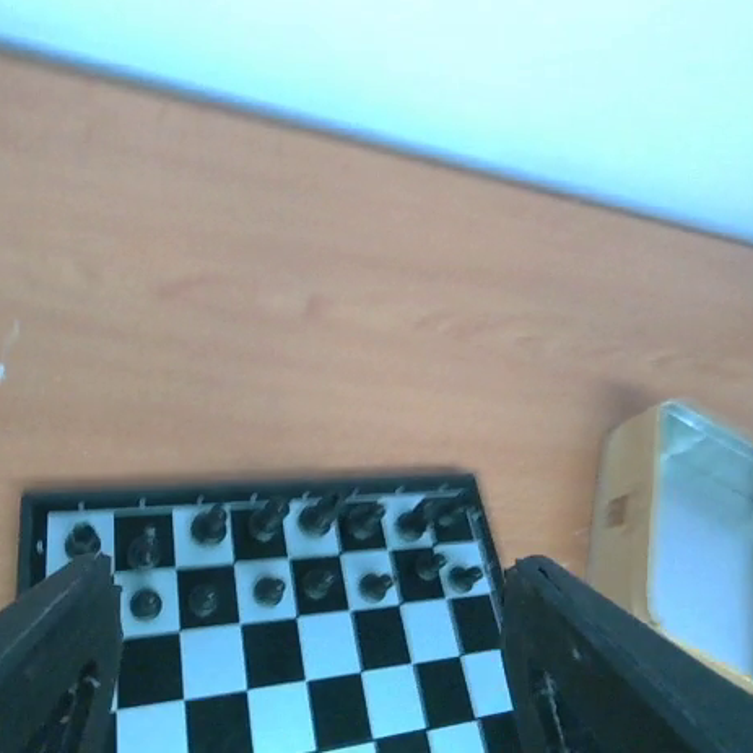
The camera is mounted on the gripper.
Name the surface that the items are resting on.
a wooden tabletop
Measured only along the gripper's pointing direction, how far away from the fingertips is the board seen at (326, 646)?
0.174 meters
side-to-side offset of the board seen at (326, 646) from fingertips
0.009 meters to the right
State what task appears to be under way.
possibly moving chess pieces
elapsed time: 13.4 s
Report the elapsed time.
13.4 s
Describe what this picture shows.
A gripper's two dark fingers reach over a black-and-white checkered board set with dark chess pieces, with an open tan container to the right.
